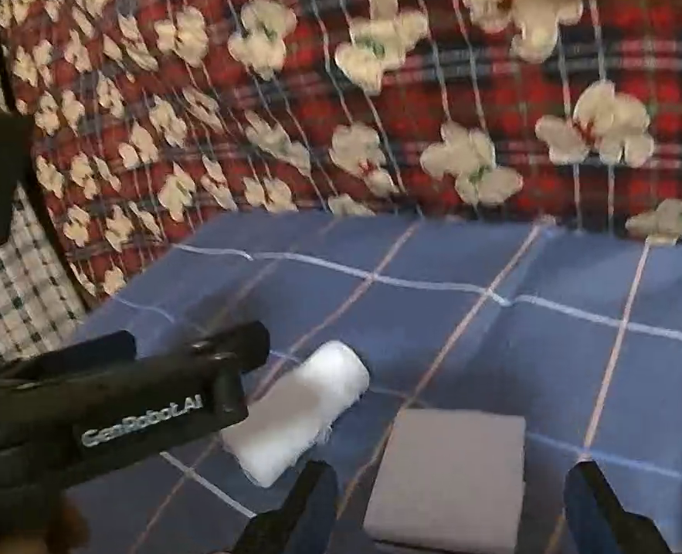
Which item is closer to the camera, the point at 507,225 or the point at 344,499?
the point at 344,499

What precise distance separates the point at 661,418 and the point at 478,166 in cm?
21.7

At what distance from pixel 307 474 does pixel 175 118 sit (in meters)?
0.523

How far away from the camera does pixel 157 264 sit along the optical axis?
1.572 feet

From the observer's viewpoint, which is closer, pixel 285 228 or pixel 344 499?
pixel 344 499

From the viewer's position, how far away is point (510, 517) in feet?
0.441

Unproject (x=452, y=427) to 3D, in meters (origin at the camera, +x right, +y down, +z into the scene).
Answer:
(0.041, 0.057, 0.169)

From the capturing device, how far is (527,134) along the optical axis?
0.948ft

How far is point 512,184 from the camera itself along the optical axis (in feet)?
1.059

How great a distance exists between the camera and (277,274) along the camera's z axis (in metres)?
0.375

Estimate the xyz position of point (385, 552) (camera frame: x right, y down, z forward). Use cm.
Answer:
(1.3, 10.5, 16.1)

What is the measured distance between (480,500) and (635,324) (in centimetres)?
15.4

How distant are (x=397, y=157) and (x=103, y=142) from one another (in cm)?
49.9

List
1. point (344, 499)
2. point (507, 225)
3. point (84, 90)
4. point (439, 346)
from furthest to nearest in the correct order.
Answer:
point (84, 90), point (507, 225), point (439, 346), point (344, 499)

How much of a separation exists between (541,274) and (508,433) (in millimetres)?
155

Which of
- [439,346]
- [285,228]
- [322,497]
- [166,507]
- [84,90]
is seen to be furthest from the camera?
[84,90]

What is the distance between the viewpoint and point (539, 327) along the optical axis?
0.247 m

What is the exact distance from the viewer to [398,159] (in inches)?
14.42

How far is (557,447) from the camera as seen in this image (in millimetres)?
181

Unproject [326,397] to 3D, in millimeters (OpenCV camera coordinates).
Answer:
(-8, 57, 224)

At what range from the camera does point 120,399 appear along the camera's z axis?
108mm

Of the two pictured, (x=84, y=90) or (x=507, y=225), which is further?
(x=84, y=90)

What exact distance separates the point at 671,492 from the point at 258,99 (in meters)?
0.413
